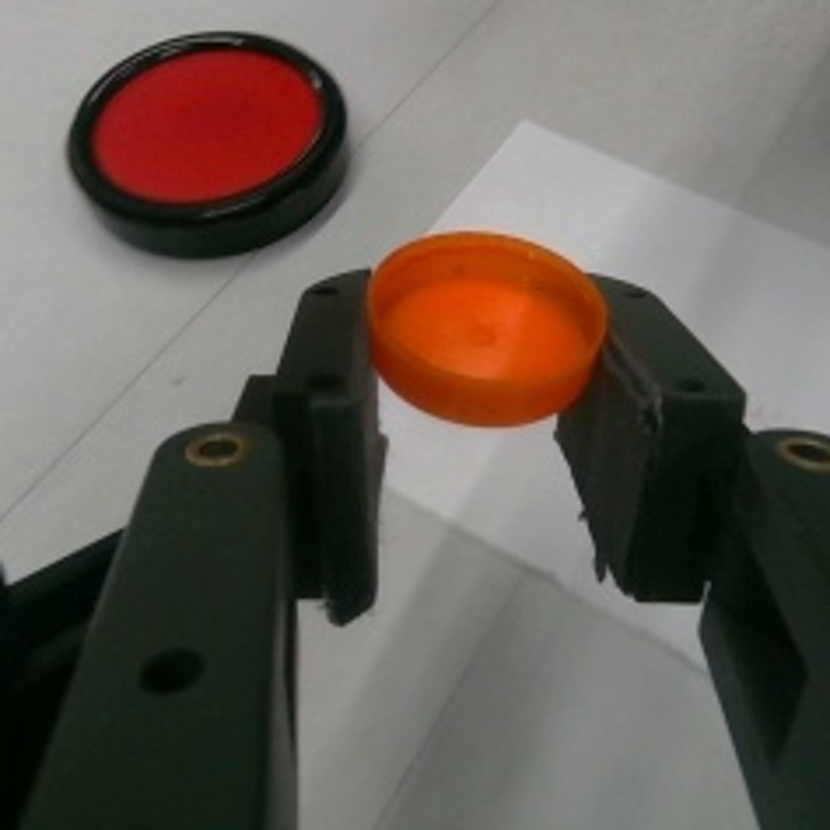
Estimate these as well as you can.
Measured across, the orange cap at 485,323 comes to 2.3 centimetres.
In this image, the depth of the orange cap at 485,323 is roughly 7.7 centimetres.
